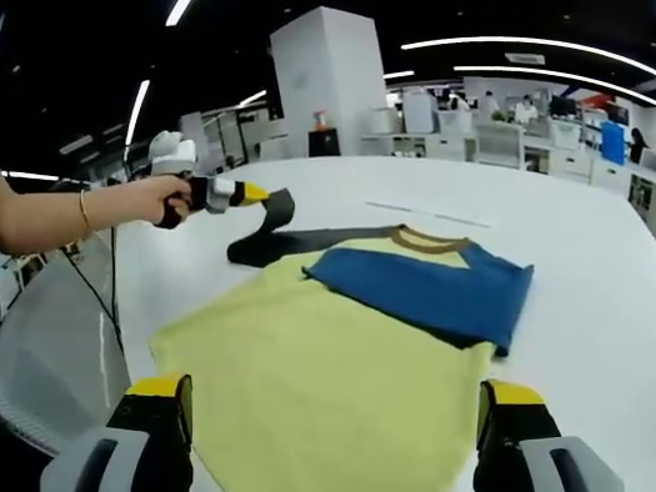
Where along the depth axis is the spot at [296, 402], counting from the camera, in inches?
about 7.7 inches
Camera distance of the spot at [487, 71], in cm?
about 460.8 centimetres
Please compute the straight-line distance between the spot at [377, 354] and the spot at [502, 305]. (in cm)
about 14.6 centimetres
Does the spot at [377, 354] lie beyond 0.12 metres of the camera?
yep
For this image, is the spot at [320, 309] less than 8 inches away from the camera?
nope
